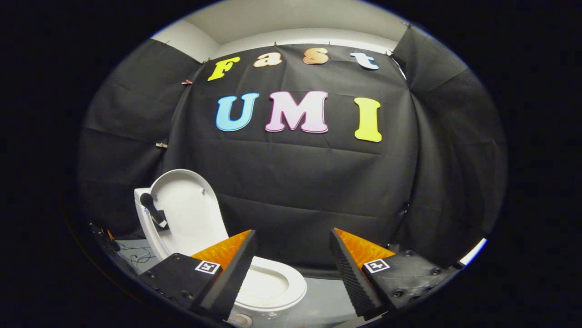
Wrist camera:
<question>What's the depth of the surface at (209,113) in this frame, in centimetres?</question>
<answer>Approx. 95.5 cm</answer>
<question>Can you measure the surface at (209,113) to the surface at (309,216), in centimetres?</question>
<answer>Approx. 111.3 cm</answer>
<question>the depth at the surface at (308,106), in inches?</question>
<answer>Approx. 32.8 in</answer>
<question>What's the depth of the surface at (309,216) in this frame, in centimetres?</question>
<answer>Approx. 76.4 cm</answer>
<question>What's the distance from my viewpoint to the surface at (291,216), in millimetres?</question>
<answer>Approx. 778 mm</answer>
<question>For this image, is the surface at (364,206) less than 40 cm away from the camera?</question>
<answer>No</answer>
